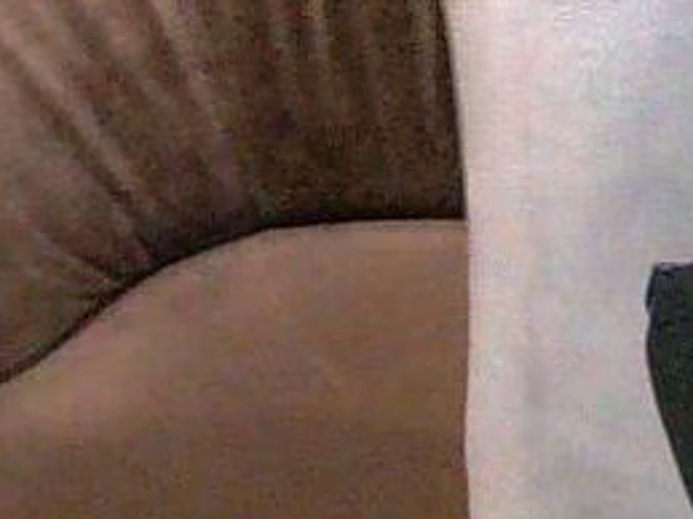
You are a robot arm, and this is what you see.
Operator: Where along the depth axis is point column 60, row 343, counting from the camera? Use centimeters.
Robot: About 70.0 centimetres.
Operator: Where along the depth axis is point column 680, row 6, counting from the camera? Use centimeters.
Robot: About 31.8 centimetres.
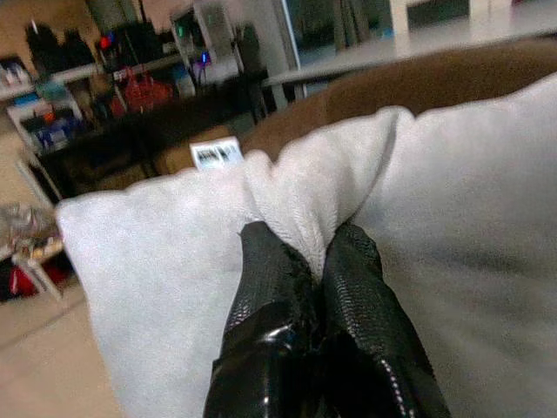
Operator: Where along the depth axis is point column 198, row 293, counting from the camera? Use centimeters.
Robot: About 10.5 centimetres.
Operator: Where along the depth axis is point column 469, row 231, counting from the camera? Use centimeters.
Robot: About 10.1 centimetres.
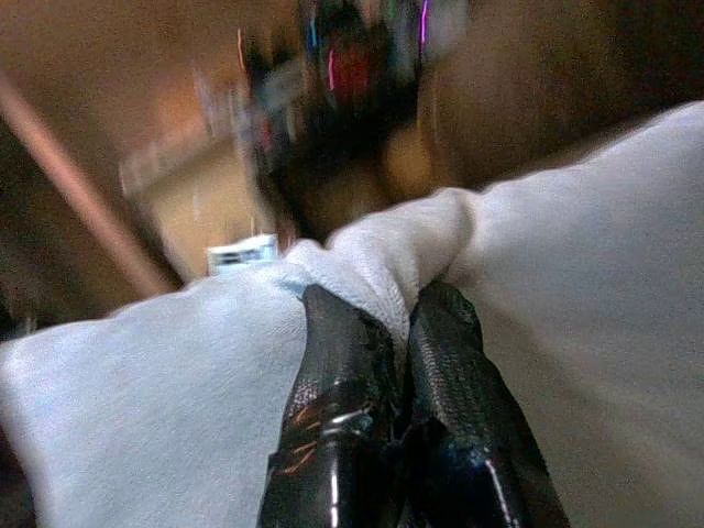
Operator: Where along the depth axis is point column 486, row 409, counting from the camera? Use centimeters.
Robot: About 6.0 centimetres.
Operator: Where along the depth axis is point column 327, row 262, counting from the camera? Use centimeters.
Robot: About 8.9 centimetres.
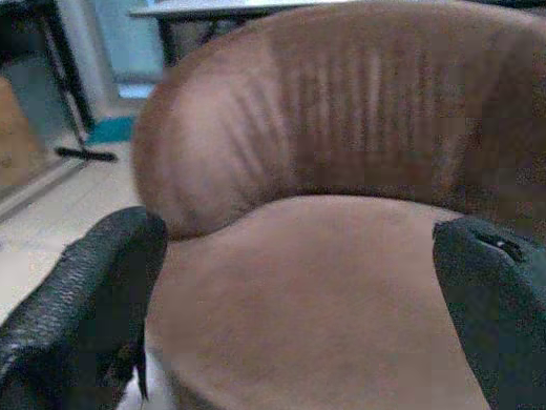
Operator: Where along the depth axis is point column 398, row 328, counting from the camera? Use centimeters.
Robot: About 58.3 centimetres.
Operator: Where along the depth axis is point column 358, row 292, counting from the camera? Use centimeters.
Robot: About 63.6 centimetres.
